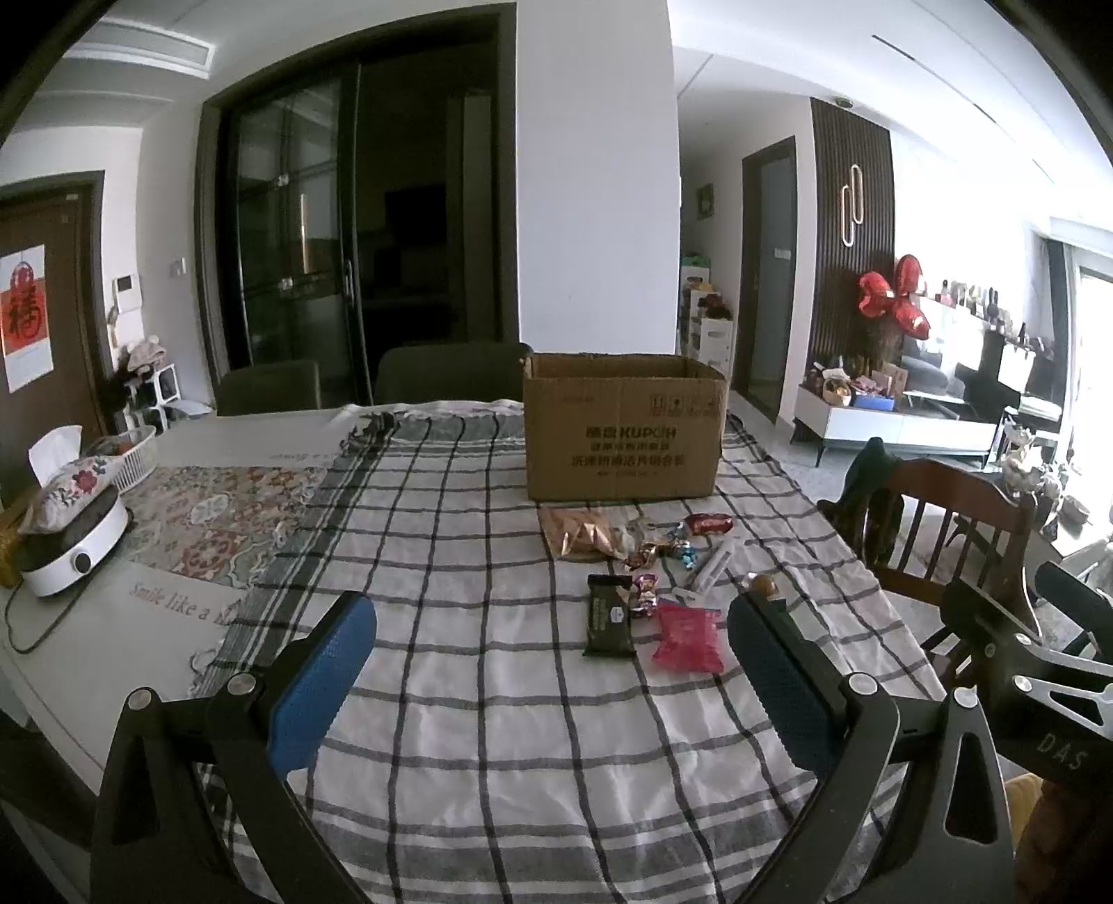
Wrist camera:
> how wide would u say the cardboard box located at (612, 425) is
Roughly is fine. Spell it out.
two hundred twenty-seven millimetres
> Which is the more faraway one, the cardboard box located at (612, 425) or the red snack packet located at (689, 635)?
the cardboard box
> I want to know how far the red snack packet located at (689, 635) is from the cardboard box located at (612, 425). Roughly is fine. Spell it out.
two hundred forty-five millimetres
